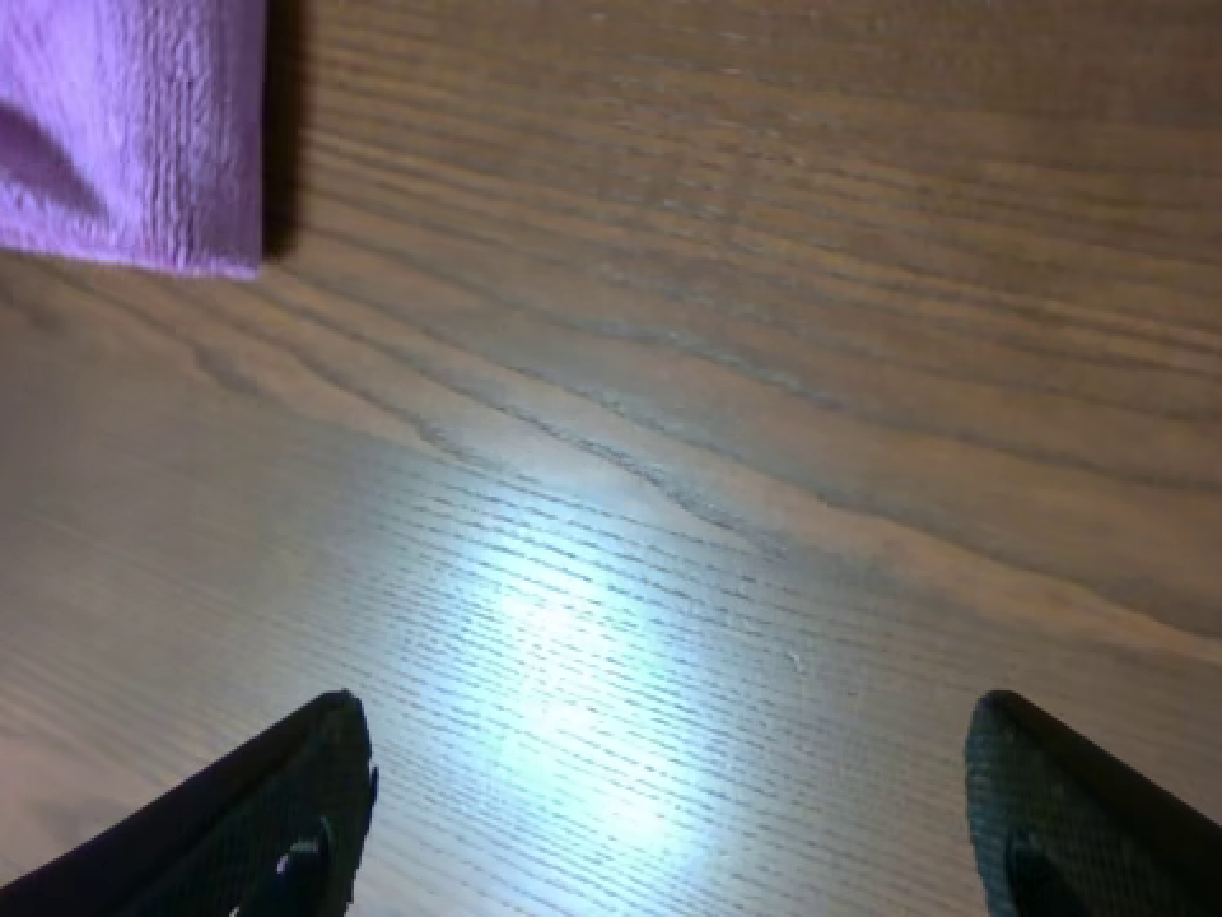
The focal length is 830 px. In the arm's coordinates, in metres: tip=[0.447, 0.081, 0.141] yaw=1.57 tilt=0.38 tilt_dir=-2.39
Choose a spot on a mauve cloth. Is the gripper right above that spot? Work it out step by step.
Mauve cloth: pixel (95, 166)
Spot straight below the gripper: (797, 501)
Offset right in the image ≈ -0.218 m
Offset up in the image ≈ 0.099 m
Image right, in the arm's axes = (cos(yaw), sin(yaw)) = (cos(1.57), sin(1.57)) = (0.001, 1.000)
Image up, in the arm's axes = (-sin(yaw), cos(yaw)) = (-1.000, 0.001)
Move = offset right × image right + offset up × image up = -0.218 × (0.001, 1.000) + 0.099 × (-1.000, 0.001) = (-0.099, -0.218) m
New position = tip + move = (0.447, 0.081) + (-0.099, -0.218) = (0.348, -0.137) m
Distance to move = √((-0.099)² + (-0.218)²) = 0.239 m
Lined up (within 0.02 m)? 0.239 ≥ 0.02, so no
